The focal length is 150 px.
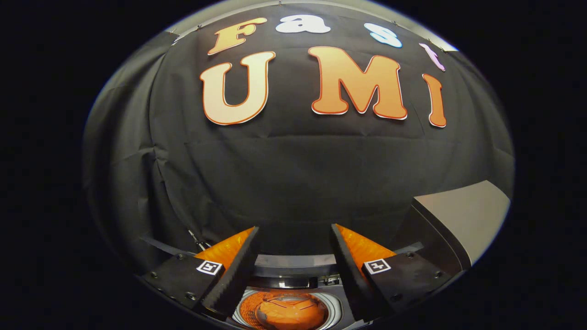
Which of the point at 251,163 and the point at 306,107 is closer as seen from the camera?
the point at 306,107

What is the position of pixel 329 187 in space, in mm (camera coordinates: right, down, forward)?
(112, 66, 510)

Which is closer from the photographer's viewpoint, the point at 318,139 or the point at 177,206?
the point at 318,139

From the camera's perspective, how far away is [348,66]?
0.374 metres

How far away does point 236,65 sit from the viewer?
39.2cm

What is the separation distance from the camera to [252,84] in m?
0.408

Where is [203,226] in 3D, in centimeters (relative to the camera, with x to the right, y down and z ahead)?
(-49.1, 33.2, 62.7)

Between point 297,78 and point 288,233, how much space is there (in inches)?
26.80

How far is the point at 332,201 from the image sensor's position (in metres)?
0.528

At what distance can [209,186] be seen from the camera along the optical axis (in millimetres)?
556

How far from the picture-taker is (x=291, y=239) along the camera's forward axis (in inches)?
23.68

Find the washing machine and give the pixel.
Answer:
[335, 311]

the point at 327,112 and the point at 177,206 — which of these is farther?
the point at 177,206

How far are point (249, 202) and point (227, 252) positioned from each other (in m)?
0.487

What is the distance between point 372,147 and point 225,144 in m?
0.509

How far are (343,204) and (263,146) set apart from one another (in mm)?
372

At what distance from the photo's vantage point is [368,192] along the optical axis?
0.512 metres

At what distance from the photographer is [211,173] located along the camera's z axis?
0.531 meters
